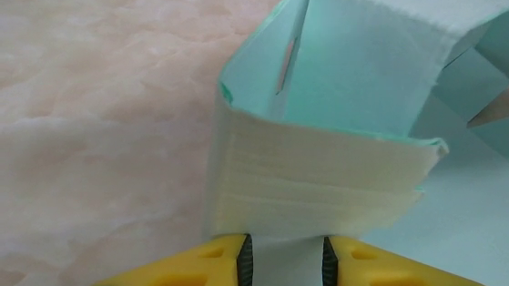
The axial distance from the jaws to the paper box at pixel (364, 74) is 1.0 centimetres.
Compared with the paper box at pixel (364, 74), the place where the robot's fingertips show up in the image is lower.
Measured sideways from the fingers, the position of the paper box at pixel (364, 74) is 1.7 centimetres to the right.
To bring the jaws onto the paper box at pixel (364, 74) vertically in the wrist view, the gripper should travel 4.6 centimetres up.
